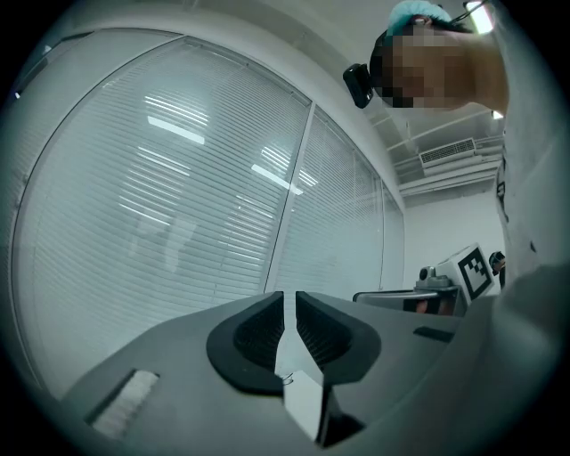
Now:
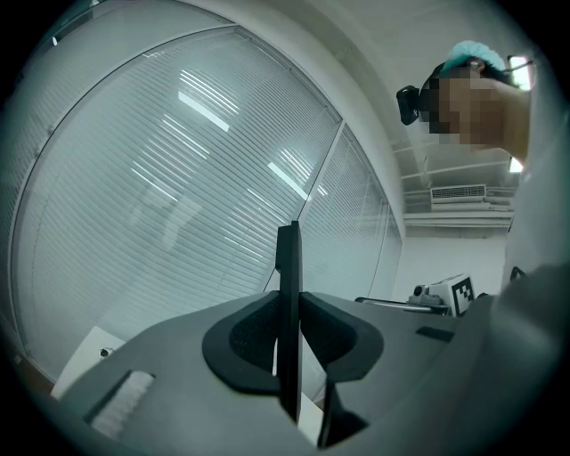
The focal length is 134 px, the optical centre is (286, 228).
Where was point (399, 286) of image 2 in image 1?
[410, 259]
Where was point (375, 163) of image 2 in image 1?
[357, 139]
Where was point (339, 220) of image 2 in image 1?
[332, 203]
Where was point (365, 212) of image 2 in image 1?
[358, 190]
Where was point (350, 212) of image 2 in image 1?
[342, 192]
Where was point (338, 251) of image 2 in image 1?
[338, 236]
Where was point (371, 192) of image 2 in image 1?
[360, 169]
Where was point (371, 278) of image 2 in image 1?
[380, 257]
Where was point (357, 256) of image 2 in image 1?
[360, 236]
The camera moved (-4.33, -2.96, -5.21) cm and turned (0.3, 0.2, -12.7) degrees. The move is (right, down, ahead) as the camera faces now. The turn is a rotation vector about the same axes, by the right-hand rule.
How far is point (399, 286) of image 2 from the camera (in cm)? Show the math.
Same point in image 1: (410, 259)
Lens distortion: too large to triangulate
Estimated depth ≈ 163.8 cm
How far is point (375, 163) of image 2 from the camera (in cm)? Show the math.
Same point in image 1: (357, 139)
Lens distortion: too large to triangulate
Estimated depth ≈ 112.6 cm
